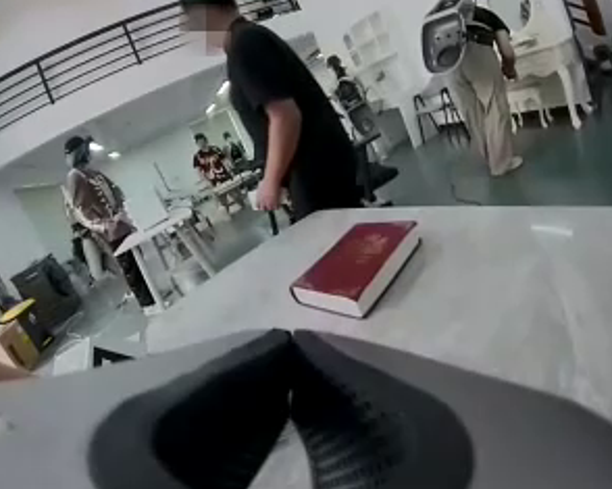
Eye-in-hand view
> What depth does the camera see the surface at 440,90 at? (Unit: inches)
Around 137.3 in.
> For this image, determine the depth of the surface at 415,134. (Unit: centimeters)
Its depth is about 390.2 cm.
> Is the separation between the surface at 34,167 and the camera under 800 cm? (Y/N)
Y
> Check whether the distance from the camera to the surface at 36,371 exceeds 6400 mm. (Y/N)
N
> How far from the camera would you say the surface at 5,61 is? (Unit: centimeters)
Depth: 314.6 cm.
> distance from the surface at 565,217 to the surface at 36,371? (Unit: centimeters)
Roughly 404.1 cm in a straight line.
